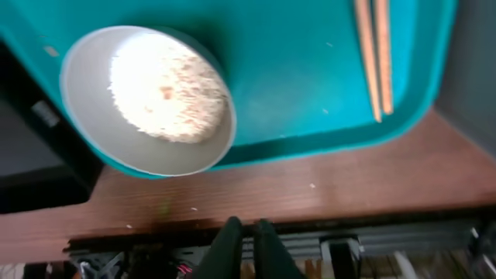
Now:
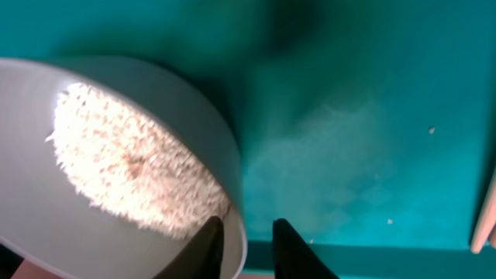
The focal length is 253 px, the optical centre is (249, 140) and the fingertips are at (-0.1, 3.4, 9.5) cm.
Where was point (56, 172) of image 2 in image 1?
[114, 109]
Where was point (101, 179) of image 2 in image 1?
[144, 107]
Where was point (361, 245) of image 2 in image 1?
[312, 133]
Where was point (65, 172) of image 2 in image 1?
[119, 110]
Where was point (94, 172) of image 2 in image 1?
[139, 105]
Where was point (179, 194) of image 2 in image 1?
[194, 108]
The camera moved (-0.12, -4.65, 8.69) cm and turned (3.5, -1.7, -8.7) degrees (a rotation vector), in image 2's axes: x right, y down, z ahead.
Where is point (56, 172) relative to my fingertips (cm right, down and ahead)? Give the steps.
Match in image 1: (114, 109)
Lens distortion: small
With the camera's turn undone = (114, 109) rotated by (-3.5, 1.7, 8.7) degrees = (129, 106)
Disparity in x = 129 - 56 = 73 px
Pixels from centre = 129 - 249 = -120 px
Depth = (focal length * move right - pixels from centre * move ahead) / disparity = (253 * (-0.12) - (-120) * 8.69) / 73 = (-30.36 - (-1042.8)) / 73 = 1012.44 / 73 = 13.9 cm
Right of the camera = (x - centre x) * depth / focal length = (56 - 249) * 13.9 / 253 = -10.6 cm
Down from the camera = (y - centre y) * depth / focal length = (172 - 140) * 13.9 / 253 = 1.8 cm
From the fingertips = (right, down, depth) - fingertips = (-10.6, 1.8, 13.9) - (-0.1, 3.4, 9.5) = (-10.5, -1.6, 4.4) cm
Between the fingers? no
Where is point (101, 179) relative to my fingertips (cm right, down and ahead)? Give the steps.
Match in image 1: (144, 107)
Lens distortion: small
With the camera's turn undone = (144, 107) rotated by (-3.5, 1.7, 8.7) degrees = (158, 108)
Disparity in y = 108 - 179 = -71 px
Pixels from centre = 108 - 140 = -32 px
Depth = (focal length * move down - pixels from centre * move ahead) / disparity = (253 * (-4.65) - (-32) * 8.69) / (-71) = (-1176.45 - (-278.08)) / (-71) = -898.37 / (-71) = 12.7 cm
Right of the camera = (x - centre x) * depth / focal length = (101 - 249) * 12.7 / 253 = -7.4 cm
Down from the camera = (y - centre y) * depth / focal length = (179 - 140) * 12.7 / 253 = 2.0 cm
From the fingertips = (right, down, depth) - fingertips = (-7.4, 2.0, 12.7) - (-0.1, 3.4, 9.5) = (-7.3, -1.4, 3.2) cm
Between the fingers? no
